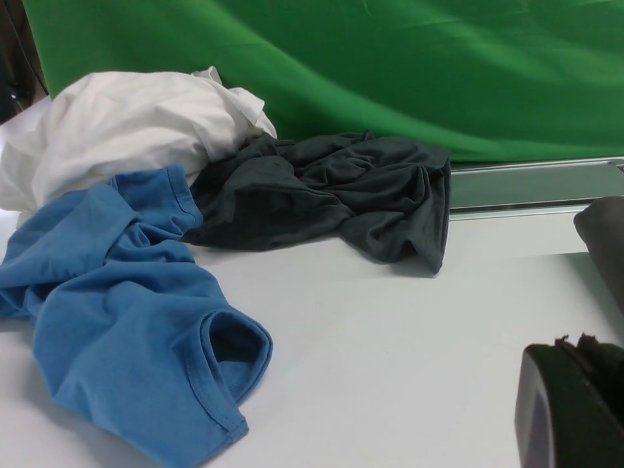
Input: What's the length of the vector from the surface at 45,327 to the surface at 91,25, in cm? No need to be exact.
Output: Best guess: 35cm.
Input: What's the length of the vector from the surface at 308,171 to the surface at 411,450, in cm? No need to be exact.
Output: Best guess: 29cm.
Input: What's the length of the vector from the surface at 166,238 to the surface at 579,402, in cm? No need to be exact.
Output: Best guess: 40cm.
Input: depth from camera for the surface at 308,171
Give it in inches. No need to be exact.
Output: The depth is 21in.
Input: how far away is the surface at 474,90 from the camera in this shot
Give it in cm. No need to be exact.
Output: It's 60cm away.
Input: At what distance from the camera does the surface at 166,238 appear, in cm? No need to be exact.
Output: I'd say 46cm.
